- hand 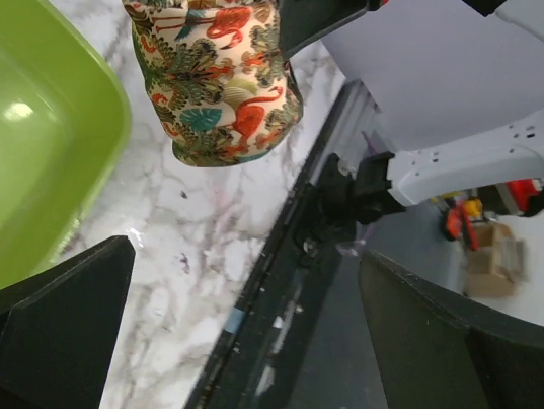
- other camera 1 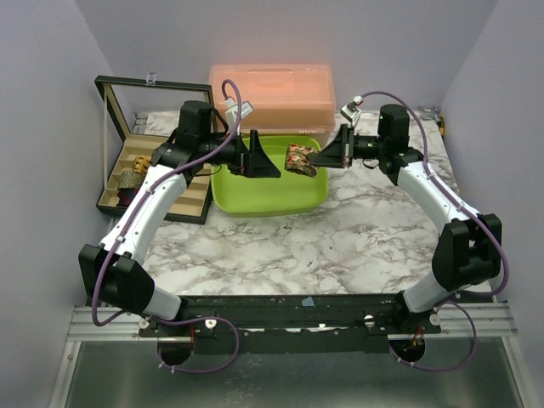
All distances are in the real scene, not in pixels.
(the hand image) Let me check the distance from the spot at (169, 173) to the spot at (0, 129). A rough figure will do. 18 centimetres.
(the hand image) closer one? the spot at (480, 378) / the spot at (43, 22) The spot at (480, 378).
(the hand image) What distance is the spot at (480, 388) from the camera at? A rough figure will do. 7 centimetres.
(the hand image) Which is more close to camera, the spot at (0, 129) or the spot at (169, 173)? The spot at (0, 129).
